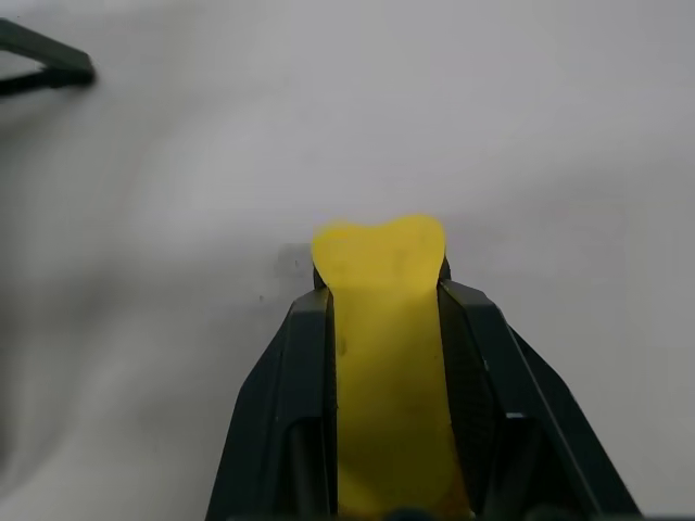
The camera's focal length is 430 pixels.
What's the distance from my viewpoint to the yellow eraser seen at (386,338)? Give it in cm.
9.1 centimetres
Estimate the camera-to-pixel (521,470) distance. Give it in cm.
6.3 centimetres
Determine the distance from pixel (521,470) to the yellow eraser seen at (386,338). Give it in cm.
3.6 centimetres
